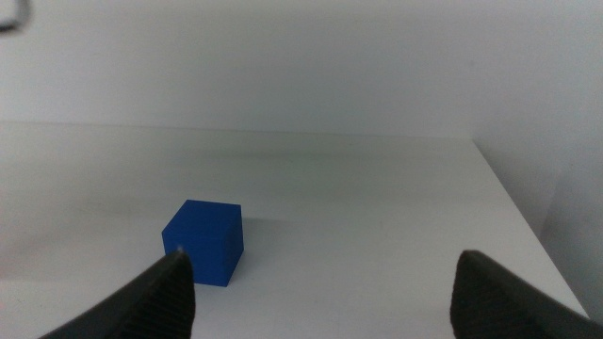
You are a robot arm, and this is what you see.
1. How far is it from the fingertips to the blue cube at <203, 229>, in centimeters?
roughly 24.1 cm
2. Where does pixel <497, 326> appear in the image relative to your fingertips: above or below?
below
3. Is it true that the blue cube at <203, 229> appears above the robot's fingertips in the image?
yes
